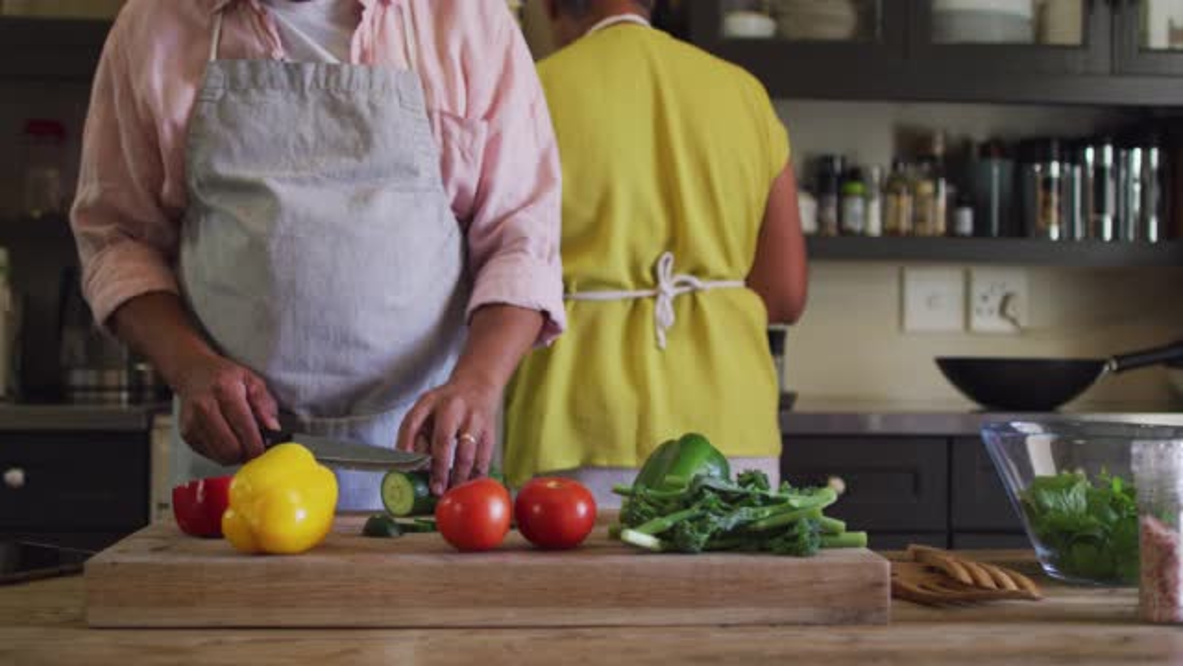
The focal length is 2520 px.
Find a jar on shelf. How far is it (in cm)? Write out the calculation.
Position in the image: (43, 167)
Opposite edges: (43, 215), (45, 121)
Apparent size = √((45 - 43)² + (215 - 121)²) = 94 px
True size ≈ 16.3 cm
Depth = focal length · true size / apparent size = 2520 · 16.3 / 94 = 437.0 cm
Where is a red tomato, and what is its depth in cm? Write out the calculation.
Position in the image: (555, 513)
Opposite edges: (514, 507), (594, 517)
Apparent size = √((594 - 514)² + (517 - 507)²) = 81 px
True size ≈ 7.0 cm
Depth = focal length · true size / apparent size = 2520 · 7.0 / 81 = 217.8 cm
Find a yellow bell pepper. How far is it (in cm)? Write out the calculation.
Position in the image: (280, 502)
Opposite edges: (230, 541), (326, 467)
Apparent size = √((326 - 230)² + (541 - 467)²) = 121 px
True size ≈ 10.5 cm
Depth = focal length · true size / apparent size = 2520 · 10.5 / 121 = 218.7 cm
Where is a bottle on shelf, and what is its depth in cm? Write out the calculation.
Position in the image: (829, 195)
Opposite edges: (827, 235), (830, 156)
Apparent size = √((830 - 827)² + (235 - 156)²) = 79 px
True size ≈ 13.7 cm
Depth = focal length · true size / apparent size = 2520 · 13.7 / 79 = 437.0 cm
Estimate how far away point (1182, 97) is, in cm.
419.3
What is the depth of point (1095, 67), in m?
4.183
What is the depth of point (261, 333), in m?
2.618
